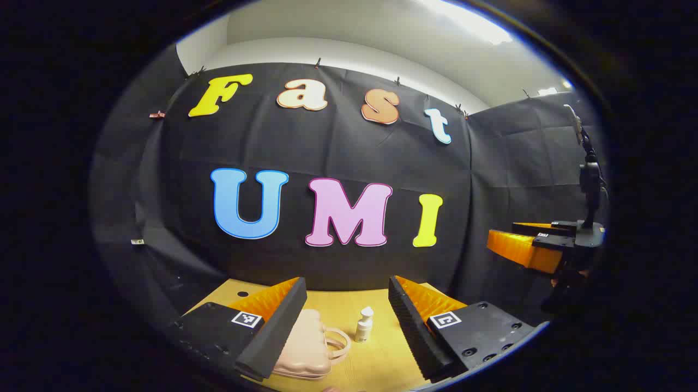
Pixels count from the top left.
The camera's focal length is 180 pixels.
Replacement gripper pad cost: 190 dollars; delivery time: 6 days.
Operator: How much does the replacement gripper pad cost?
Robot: The replacement gripper pad costs 190 dollars.
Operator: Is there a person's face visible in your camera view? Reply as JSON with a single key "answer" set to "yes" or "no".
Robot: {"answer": "no"}
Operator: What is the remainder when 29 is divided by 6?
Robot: The remainder is 5.
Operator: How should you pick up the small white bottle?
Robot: Grip its body gently, keeping it upright.
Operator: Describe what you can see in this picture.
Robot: A fisheye view shows black and orange gripper fingers over a yellowish table holding a pale pink bag-like object and a small white bottle, with colourful letters reading "Fast UMI" on a black cloth behind.
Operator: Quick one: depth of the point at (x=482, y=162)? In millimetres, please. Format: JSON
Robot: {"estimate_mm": 893}
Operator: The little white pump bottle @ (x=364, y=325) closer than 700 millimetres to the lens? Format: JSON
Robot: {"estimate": true}
